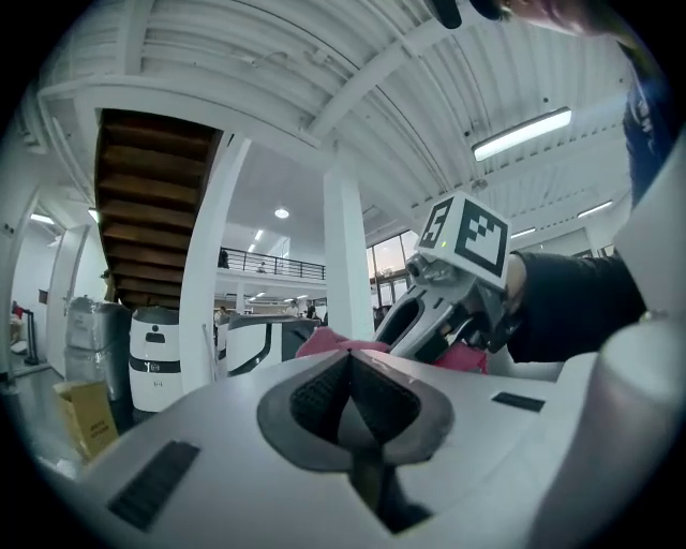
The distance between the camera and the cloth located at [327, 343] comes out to 133 millimetres.
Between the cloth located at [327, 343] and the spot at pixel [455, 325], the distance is 113 millimetres.
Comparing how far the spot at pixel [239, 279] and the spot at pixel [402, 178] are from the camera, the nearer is the spot at pixel [402, 178].
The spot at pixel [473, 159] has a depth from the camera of 1468 millimetres.
